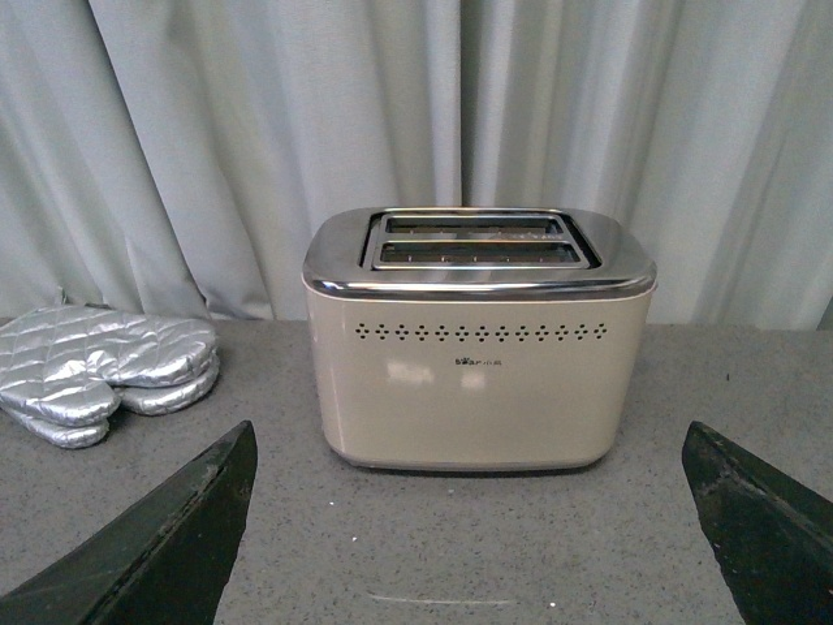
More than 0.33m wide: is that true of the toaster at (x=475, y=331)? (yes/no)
No

